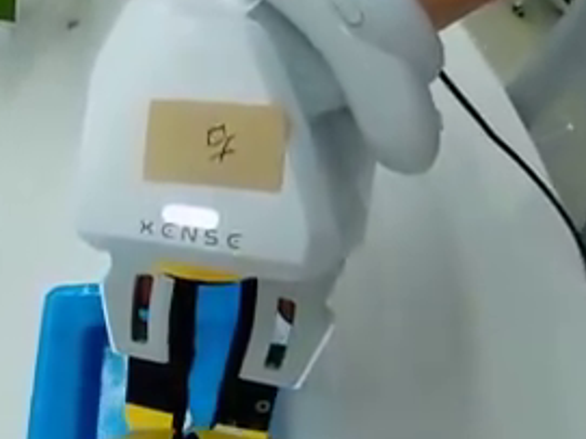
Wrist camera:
dist the tan sticker at (217, 143) to the point at (74, 344)? Tell me briefly.
Answer: That's roughly 0.237 m.
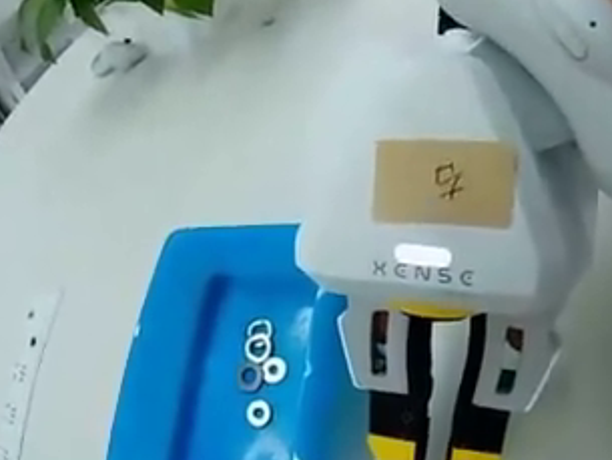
dist the point at (346, 189) to the point at (520, 131)? Tell me briefly.
Answer: That's roughly 0.034 m.
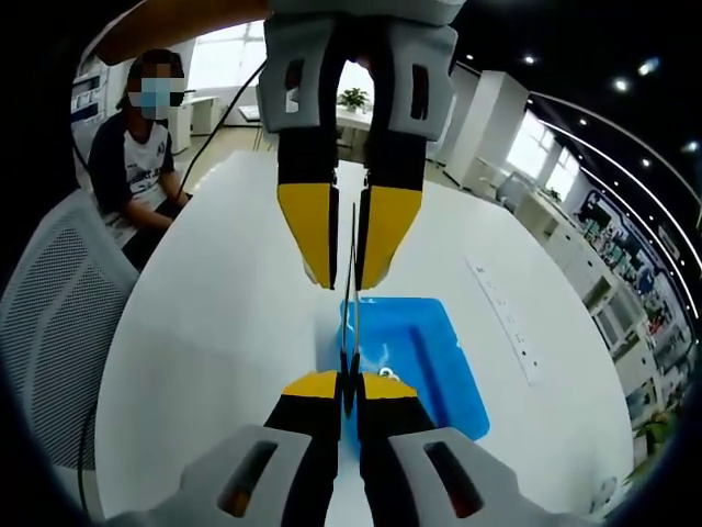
dist the point at (478, 120) to the point at (295, 318)? Tell me briefly.
Answer: That's roughly 4.414 m.
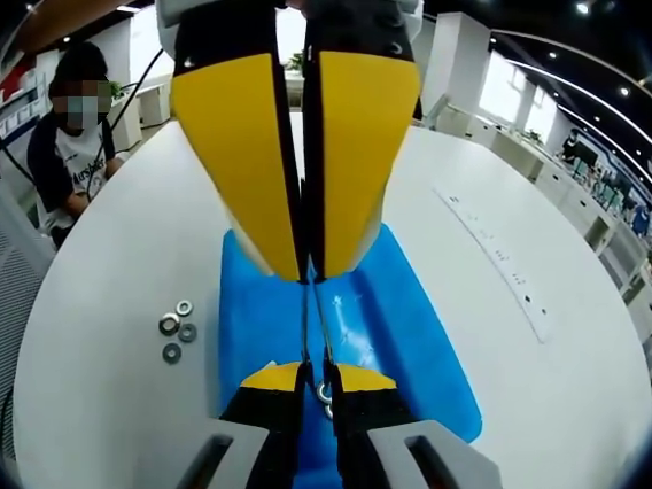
dist the point at (464, 218) to the point at (169, 359)? Tell me briefly.
Answer: That's roughly 0.386 m.
